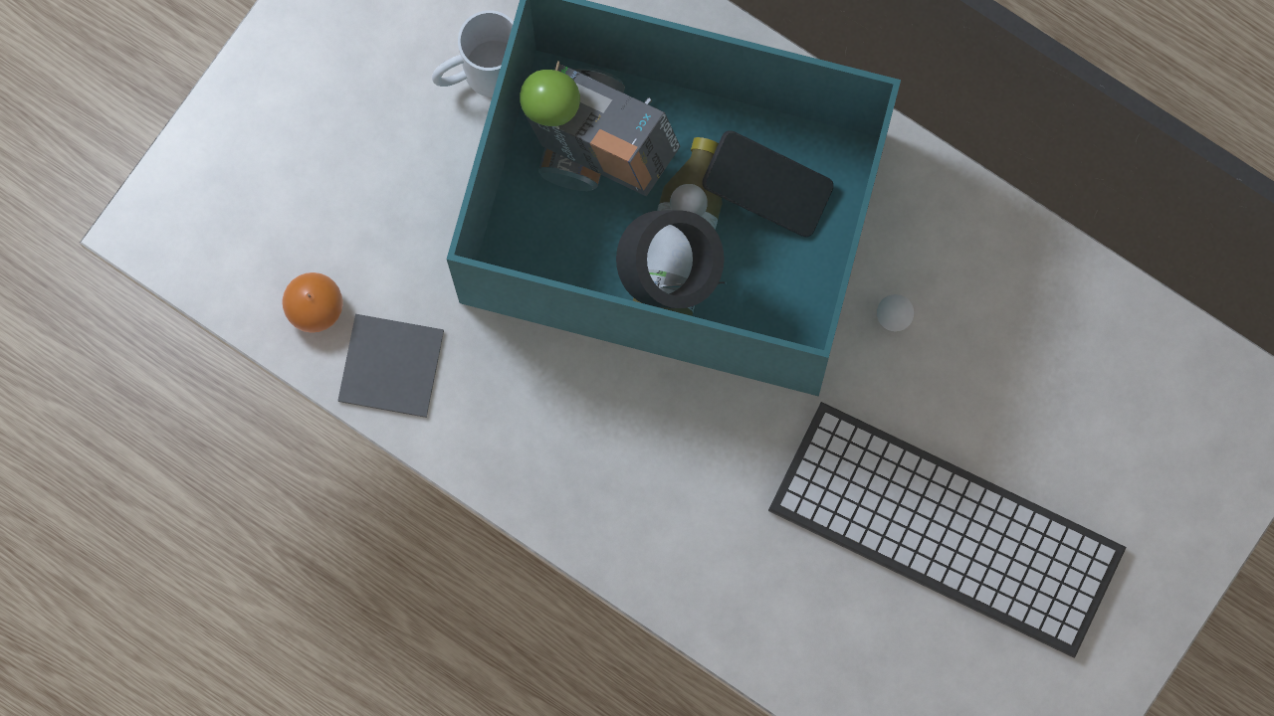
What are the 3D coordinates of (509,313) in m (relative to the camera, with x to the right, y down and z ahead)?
(-0.137, -0.048, 3.602)

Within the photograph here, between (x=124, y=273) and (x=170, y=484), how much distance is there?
76.3cm

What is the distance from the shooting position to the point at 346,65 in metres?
3.67

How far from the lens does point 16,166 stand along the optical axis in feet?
14.53

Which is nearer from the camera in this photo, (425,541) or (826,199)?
(826,199)

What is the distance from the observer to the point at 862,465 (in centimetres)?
356.5

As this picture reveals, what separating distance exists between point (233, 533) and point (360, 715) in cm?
28.9

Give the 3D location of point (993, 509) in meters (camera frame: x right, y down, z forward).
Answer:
(0.378, 0.161, 3.558)

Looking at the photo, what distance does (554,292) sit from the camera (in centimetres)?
342.5

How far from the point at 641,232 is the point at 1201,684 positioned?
1.23m

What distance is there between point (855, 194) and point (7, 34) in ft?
4.53

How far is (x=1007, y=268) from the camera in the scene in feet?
11.88

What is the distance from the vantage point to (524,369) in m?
3.60

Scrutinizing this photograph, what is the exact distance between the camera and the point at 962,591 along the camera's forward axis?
3.54 metres

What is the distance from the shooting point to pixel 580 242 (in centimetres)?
362.8

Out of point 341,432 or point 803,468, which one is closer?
point 803,468

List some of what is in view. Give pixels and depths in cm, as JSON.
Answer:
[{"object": "ball", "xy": [689, 199], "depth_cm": 352.8}, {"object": "phone", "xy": [767, 183], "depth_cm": 359.1}]
